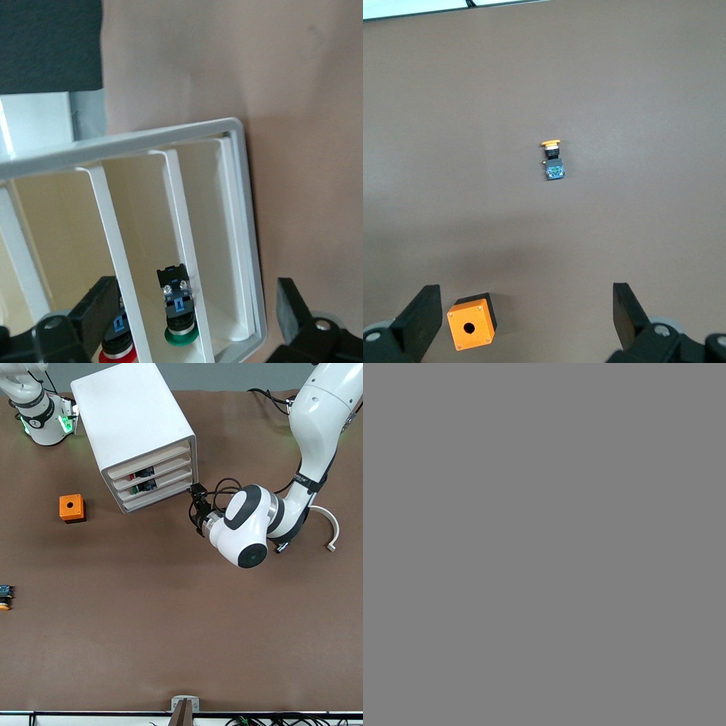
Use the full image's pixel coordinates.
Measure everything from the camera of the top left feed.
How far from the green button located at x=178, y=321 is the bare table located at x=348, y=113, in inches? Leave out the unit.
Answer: 9.9
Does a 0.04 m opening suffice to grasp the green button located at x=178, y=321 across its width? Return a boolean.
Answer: true
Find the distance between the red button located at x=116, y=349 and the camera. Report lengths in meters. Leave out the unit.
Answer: 0.278
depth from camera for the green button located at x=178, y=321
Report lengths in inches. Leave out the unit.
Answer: 11.9
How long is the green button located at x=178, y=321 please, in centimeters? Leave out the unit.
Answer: 8.3
